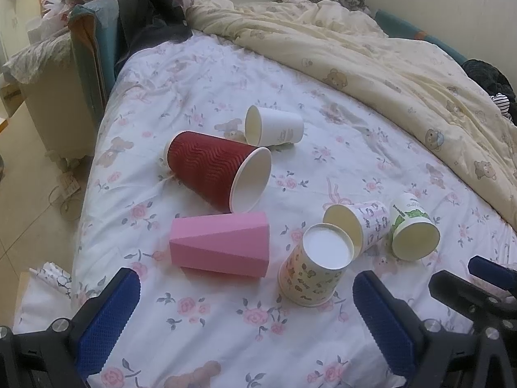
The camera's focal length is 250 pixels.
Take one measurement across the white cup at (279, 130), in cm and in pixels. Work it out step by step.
True size ≈ 10.0 cm
Endpoints: (243, 123), (303, 135)
Size in pixels = √((303 - 243)² + (135 - 123)²) = 61 px
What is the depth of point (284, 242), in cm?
30.5
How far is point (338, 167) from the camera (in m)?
0.407
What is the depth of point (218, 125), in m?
0.433
